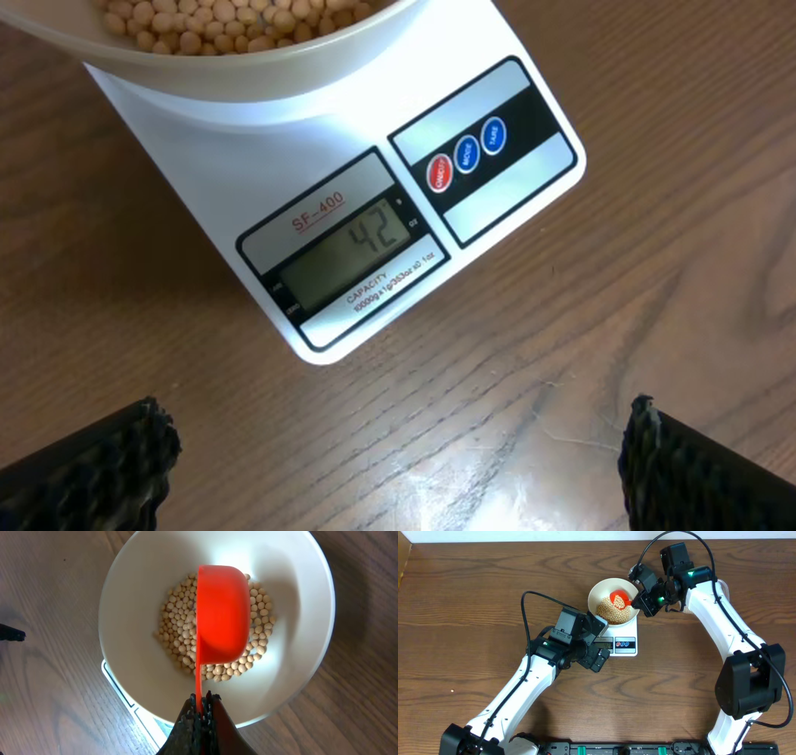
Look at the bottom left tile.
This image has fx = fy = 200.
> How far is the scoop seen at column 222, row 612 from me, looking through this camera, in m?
0.103 m
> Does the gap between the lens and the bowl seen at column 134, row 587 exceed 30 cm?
no
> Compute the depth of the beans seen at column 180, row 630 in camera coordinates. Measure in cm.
20.3 cm
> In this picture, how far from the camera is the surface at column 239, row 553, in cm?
18.4 cm
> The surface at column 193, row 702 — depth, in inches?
3.5 in
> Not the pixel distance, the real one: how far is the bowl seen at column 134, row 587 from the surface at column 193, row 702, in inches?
5.2 in
